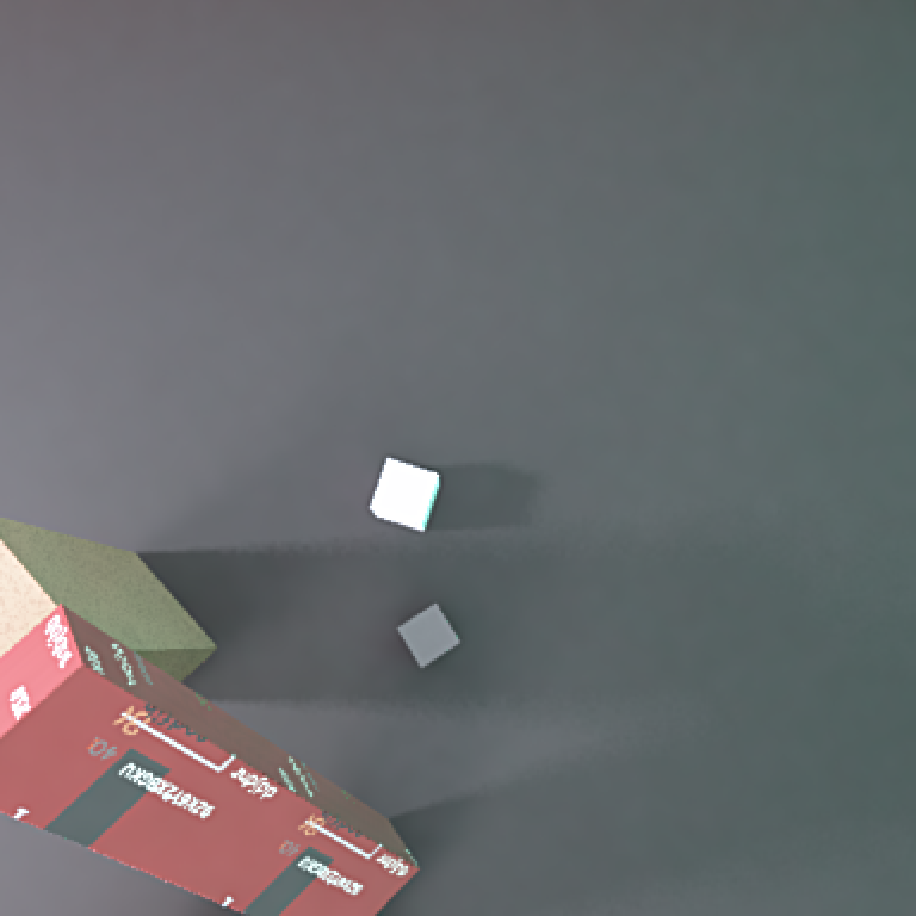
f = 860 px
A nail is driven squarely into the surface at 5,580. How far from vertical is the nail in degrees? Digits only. 0
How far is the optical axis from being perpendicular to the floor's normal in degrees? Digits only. 78
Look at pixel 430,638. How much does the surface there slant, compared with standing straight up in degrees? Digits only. 90
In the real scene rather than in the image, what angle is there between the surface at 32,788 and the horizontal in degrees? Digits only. 51
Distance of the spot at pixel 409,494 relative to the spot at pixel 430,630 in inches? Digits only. 3
